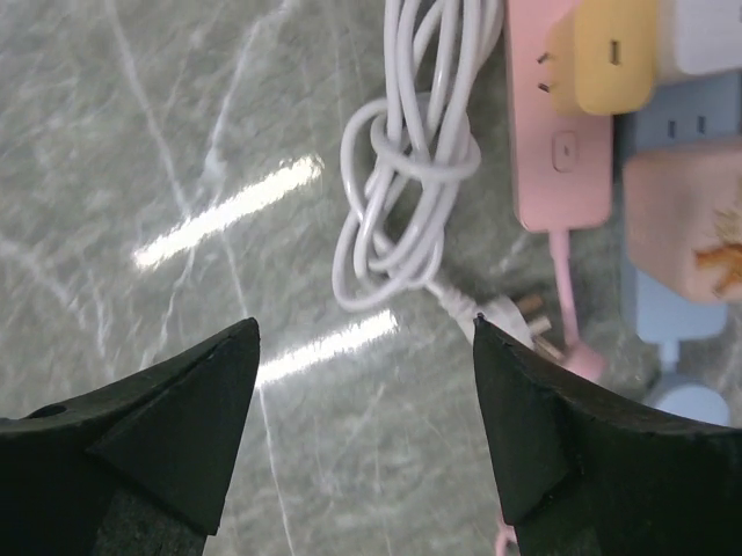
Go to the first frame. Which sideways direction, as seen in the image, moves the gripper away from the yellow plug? left
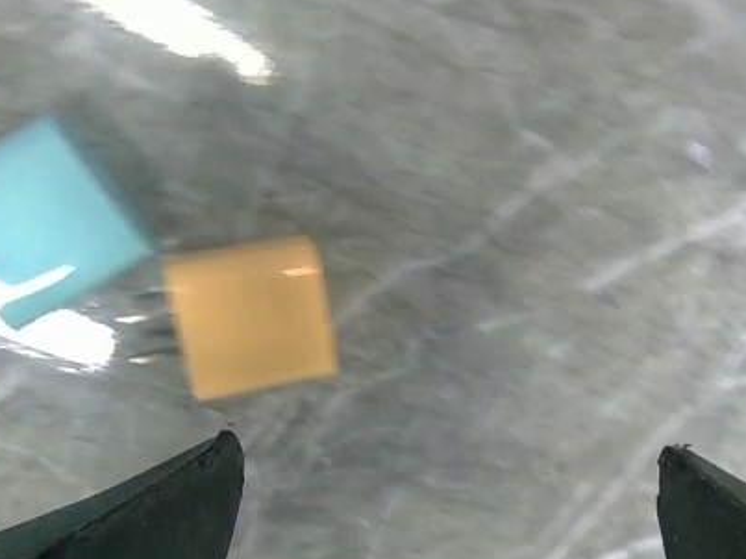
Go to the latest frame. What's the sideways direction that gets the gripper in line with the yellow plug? left
